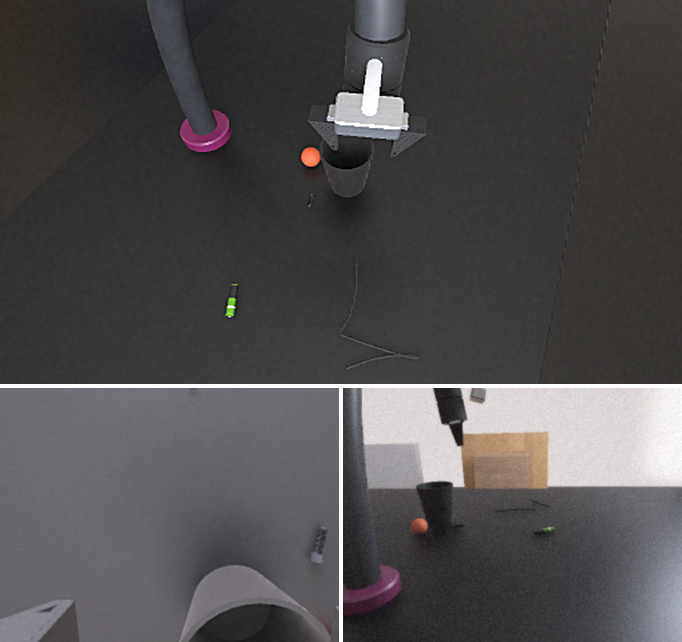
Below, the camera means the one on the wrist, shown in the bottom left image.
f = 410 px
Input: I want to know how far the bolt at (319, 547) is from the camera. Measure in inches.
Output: 10.4
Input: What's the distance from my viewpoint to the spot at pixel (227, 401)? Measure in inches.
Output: 10.1
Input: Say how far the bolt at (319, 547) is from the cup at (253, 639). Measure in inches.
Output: 3.1
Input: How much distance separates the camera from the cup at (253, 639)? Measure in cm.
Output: 27.6
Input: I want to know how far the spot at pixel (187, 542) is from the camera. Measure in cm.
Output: 27.3
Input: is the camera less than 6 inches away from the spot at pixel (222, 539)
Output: nope
